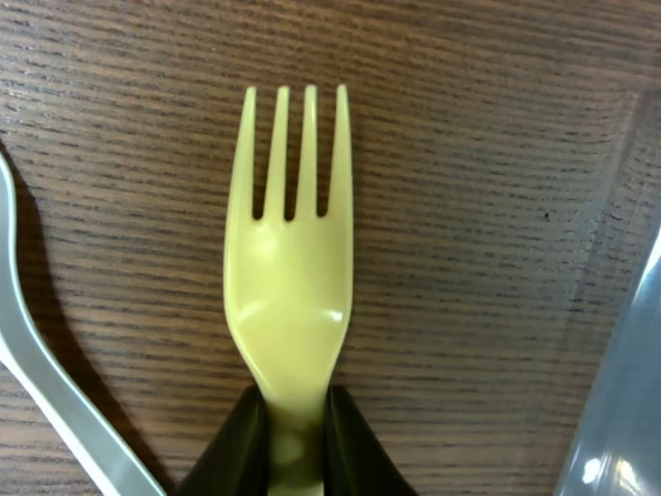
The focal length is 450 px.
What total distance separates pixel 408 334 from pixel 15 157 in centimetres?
8.6

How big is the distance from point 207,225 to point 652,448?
13.0 centimetres

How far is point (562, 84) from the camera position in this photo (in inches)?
3.79

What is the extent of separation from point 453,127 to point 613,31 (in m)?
0.039

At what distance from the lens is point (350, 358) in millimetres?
100

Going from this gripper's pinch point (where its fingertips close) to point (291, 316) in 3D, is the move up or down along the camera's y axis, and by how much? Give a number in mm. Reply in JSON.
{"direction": "up", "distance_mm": 21}

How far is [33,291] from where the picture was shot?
0.268 feet

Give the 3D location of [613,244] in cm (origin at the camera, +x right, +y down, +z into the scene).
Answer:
(6.6, -0.1, 10.8)

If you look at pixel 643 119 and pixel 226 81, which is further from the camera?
pixel 643 119

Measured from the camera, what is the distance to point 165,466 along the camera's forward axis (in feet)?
0.314

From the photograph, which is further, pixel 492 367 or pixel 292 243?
pixel 492 367

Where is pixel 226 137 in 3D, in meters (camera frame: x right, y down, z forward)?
(-0.020, -0.021, 0.084)

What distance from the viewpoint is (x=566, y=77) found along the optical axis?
9.6 centimetres

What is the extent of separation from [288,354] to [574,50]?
0.281 ft

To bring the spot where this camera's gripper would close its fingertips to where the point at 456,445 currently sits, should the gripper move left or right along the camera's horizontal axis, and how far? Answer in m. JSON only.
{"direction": "right", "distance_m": 0.038}

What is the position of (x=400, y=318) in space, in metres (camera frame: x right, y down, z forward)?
(0.015, 0.016, 0.100)

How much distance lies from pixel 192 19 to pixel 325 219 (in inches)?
1.71

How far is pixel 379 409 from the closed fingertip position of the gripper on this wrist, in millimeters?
21

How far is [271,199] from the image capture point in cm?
8.4

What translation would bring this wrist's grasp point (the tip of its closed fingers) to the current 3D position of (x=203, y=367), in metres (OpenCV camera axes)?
(-0.019, -0.009, -0.002)

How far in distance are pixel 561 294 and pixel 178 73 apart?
96mm

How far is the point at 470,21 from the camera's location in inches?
3.51

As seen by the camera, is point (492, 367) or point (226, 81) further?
point (492, 367)

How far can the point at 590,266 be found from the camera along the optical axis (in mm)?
108

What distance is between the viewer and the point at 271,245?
85 mm
